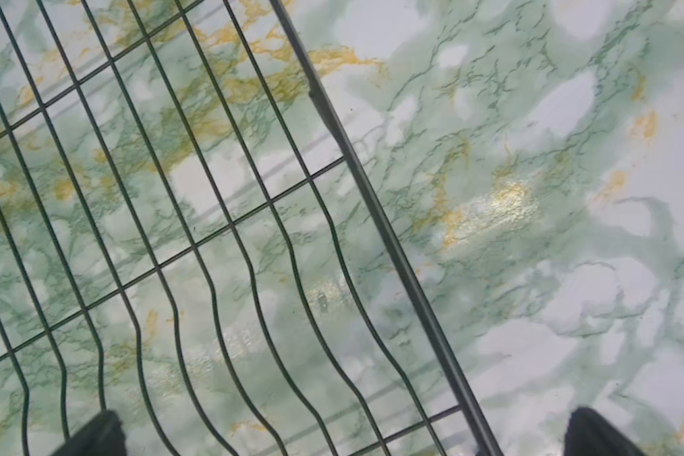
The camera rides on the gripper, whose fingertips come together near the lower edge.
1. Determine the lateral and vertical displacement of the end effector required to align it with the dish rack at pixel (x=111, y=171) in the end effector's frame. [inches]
left by 5.6 in, down by 1.4 in
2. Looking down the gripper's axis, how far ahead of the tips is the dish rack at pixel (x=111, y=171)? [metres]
roughly 0.196 m
